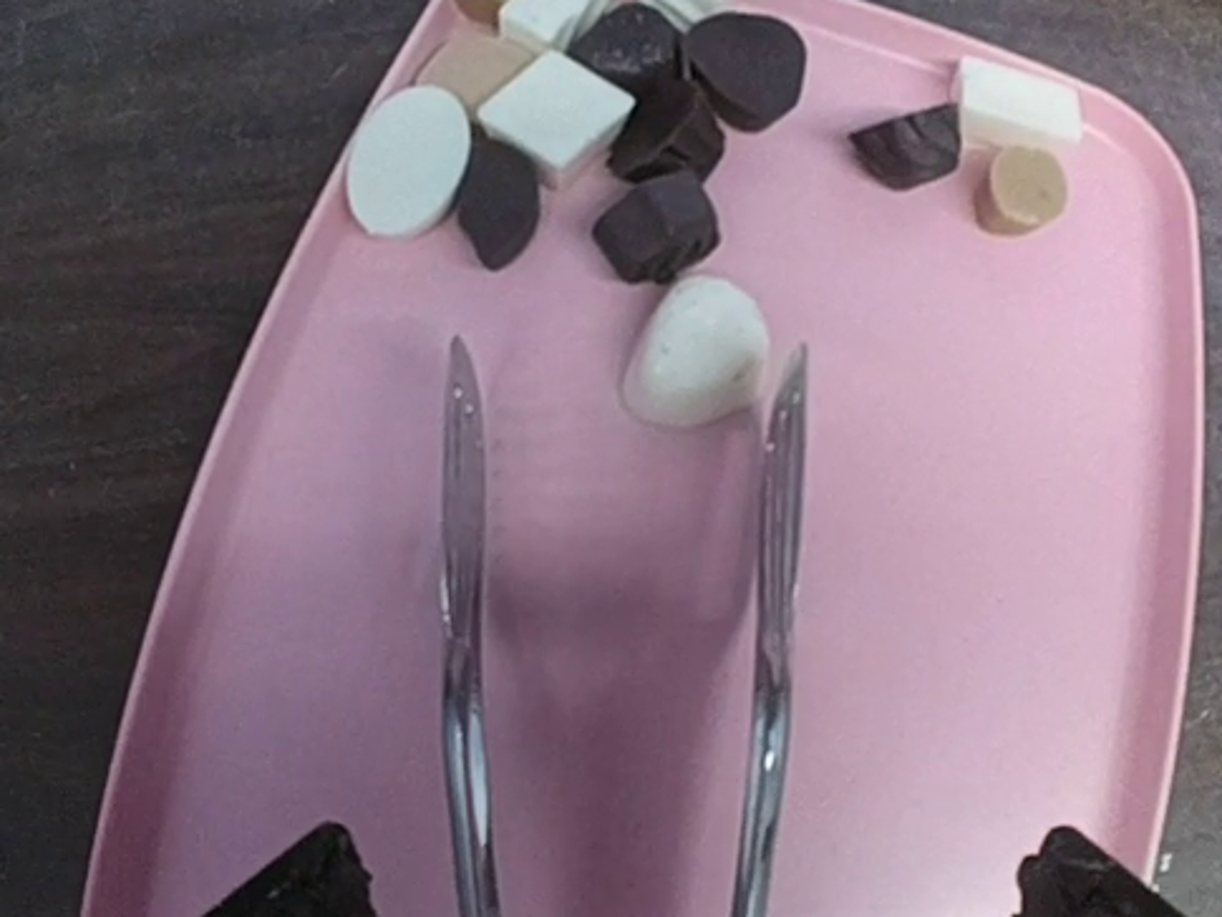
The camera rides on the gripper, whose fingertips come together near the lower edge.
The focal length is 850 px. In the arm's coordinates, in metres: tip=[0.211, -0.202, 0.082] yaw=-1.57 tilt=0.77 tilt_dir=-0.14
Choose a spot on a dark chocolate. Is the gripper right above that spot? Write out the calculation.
Dark chocolate: at (913, 149)
Where the gripper would land: (647, 823)
Error right in the image ≈ 0.058 m
Error up in the image ≈ 0.149 m
Image right, in the arm's axes = (cos(yaw), sin(yaw)) = (cos(-1.57), sin(-1.57)) = (0.001, -1.000)
Image up, in the arm's axes = (-sin(yaw), cos(yaw)) = (1.000, 0.001)
Move = error right × image right + error up × image up = 0.058 × (0.001, -1.000) + 0.149 × (1.000, 0.001) = (0.149, -0.058) m
New position = tip + move = (0.211, -0.202) + (0.149, -0.058) = (0.360, -0.260) m
Length of the move = √(0.149² + (-0.058)²) = 0.160 m
Lined up (within 0.02 m)? 0.160 ≥ 0.02, so no
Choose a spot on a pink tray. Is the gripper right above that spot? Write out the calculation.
Pink tray: at (999, 573)
Where the gripper would land: (647, 823)
Error right in the image ≈ 0.078 m
Error up in the image ≈ 0.052 m
Image right, in the arm's axes = (cos(yaw), sin(yaw)) = (cos(-1.57), sin(-1.57)) = (0.001, -1.000)
Image up, in the arm's axes = (-sin(yaw), cos(yaw)) = (1.000, 0.001)
Move = error right × image right + error up × image up = 0.078 × (0.001, -1.000) + 0.052 × (1.000, 0.001) = (0.052, -0.078) m
New position = tip + move = (0.211, -0.202) + (0.052, -0.078) = (0.263, -0.280) m
Length of the move = √(0.052² + (-0.078)²) = 0.094 m
Lined up (within 0.02 m)? 0.094 ≥ 0.02, so no
